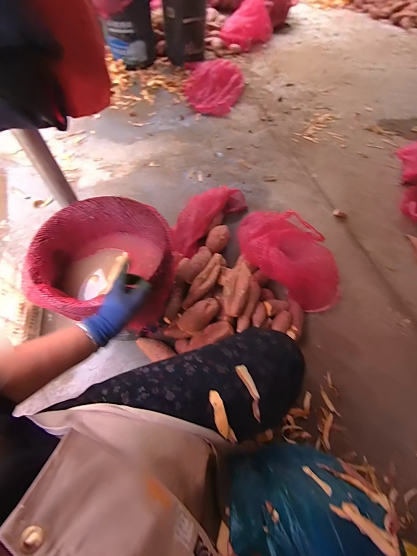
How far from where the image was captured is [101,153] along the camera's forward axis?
1.33 meters

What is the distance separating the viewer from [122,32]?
1.46m

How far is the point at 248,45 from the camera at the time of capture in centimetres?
174.7

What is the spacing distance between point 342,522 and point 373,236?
106.0 cm

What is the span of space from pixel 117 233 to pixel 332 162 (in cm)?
111.9

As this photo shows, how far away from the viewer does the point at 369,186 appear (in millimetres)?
1201

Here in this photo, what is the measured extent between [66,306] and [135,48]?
1785mm

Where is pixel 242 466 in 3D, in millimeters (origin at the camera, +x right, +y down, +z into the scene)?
(56, 315, 418)

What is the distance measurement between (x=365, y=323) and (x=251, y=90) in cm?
153.6

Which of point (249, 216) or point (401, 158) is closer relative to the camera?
point (249, 216)

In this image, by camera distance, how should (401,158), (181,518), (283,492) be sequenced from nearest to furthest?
(181,518) < (283,492) < (401,158)

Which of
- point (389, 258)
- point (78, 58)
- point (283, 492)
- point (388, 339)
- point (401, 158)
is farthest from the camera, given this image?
point (401, 158)

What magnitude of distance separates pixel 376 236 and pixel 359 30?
175.3 centimetres

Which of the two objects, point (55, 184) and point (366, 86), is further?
point (366, 86)

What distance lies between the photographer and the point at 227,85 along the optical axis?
1.49 m

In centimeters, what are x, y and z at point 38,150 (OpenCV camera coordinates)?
(-42.0, -31.4, 62.1)

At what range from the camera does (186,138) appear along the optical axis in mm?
1373

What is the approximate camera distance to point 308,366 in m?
0.81

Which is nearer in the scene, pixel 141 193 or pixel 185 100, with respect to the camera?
pixel 141 193

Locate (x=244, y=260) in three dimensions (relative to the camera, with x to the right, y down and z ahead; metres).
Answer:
(0.137, -0.065, 0.966)

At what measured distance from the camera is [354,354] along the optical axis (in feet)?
2.87

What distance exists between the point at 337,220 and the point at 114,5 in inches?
67.42

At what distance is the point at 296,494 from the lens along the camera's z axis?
0.38 m
